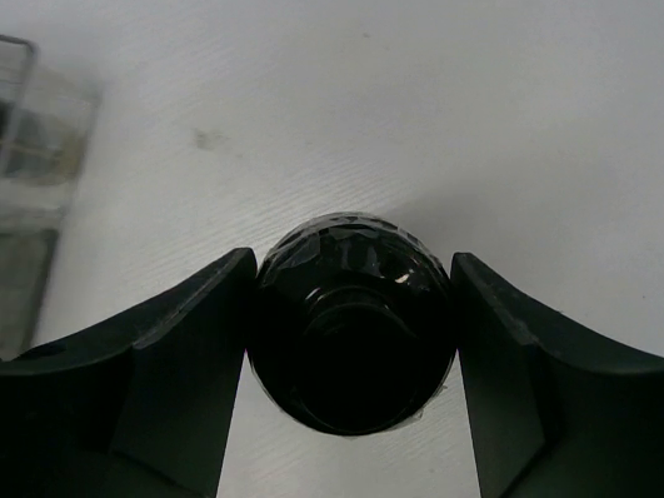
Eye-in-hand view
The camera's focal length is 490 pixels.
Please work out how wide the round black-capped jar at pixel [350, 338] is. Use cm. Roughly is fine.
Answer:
5
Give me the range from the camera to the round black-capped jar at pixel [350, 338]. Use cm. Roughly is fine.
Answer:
10
